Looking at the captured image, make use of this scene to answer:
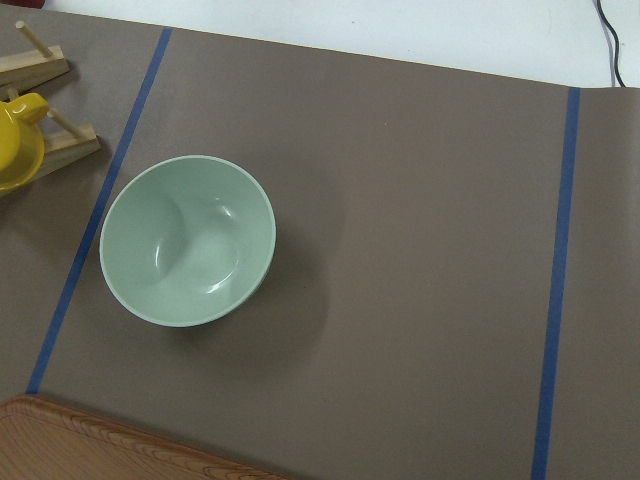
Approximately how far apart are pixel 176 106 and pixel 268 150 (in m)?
0.10

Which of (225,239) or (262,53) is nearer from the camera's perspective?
(225,239)

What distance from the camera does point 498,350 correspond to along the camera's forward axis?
362 millimetres

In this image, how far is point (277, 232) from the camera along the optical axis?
40.4cm

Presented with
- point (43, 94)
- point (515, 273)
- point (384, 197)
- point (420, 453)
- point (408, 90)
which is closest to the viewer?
point (420, 453)

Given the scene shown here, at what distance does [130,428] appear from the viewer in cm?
36.0

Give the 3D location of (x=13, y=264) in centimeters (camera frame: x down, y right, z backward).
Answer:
(1.9, -27.3, -41.3)

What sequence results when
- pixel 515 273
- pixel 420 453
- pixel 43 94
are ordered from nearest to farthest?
pixel 420 453 → pixel 515 273 → pixel 43 94

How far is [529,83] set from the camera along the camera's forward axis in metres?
0.43

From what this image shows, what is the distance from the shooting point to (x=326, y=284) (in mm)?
388

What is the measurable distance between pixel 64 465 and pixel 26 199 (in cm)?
23.8

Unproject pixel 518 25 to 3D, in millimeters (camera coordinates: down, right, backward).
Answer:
(-260, 236, -554)

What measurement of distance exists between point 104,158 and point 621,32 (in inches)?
23.33

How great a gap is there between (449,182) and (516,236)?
0.07 meters

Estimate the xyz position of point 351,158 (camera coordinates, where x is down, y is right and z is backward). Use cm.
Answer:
(-7.6, 2.8, -42.1)

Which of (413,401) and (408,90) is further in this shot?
(408,90)

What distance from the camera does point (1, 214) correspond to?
0.43 m

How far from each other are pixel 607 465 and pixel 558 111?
293 millimetres

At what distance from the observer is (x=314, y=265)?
393 millimetres

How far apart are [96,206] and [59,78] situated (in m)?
0.15

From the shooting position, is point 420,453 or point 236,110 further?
point 236,110

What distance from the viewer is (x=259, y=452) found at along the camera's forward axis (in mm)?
352

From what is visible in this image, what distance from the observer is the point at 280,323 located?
0.38 metres
